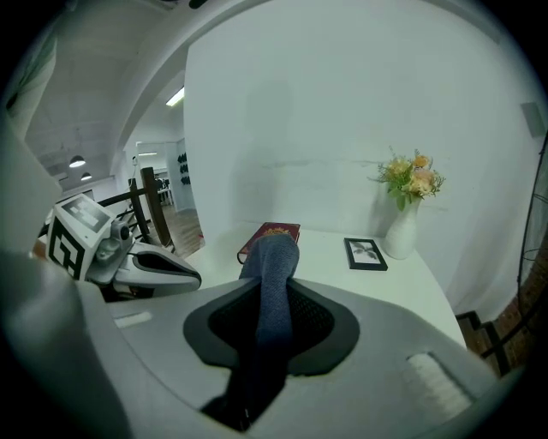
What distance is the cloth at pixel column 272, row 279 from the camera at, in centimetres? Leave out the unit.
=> 9.4
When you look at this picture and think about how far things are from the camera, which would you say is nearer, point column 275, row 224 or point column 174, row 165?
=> point column 275, row 224
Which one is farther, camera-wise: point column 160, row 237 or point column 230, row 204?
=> point column 160, row 237
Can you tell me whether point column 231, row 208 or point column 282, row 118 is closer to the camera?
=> point column 282, row 118
